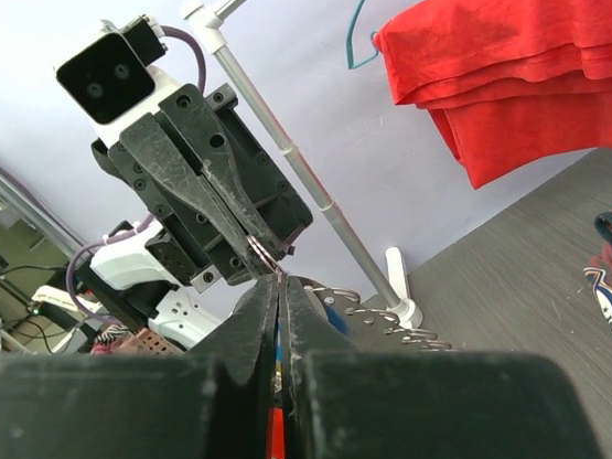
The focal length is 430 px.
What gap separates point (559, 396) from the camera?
0.03m

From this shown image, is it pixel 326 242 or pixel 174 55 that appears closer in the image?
pixel 174 55

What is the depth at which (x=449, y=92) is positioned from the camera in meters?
0.57

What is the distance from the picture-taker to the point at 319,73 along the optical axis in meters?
0.73

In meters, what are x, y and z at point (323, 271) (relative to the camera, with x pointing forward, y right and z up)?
(0.887, 0.035, -0.087)

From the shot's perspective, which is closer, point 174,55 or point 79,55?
point 79,55

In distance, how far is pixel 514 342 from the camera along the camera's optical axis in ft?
1.91

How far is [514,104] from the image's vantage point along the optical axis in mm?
563

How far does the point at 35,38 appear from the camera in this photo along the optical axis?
65.6 cm

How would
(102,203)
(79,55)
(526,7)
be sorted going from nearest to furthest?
1. (79,55)
2. (526,7)
3. (102,203)

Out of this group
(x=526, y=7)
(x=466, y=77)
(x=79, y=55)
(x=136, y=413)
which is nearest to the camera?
(x=136, y=413)

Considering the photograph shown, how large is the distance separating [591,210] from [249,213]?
66.9 centimetres

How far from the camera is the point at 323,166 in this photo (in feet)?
2.62

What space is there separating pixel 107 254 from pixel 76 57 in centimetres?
32.1

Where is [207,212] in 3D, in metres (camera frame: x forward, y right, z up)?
(0.189, -0.043, 0.007)

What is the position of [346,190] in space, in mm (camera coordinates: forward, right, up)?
(821, 76, 73)

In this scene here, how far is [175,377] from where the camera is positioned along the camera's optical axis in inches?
1.47

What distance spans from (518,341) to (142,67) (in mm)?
557

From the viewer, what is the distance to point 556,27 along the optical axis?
44.4 cm

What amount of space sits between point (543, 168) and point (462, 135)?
0.854ft

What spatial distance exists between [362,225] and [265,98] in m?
0.30

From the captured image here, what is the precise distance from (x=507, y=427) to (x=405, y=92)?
1.985 ft
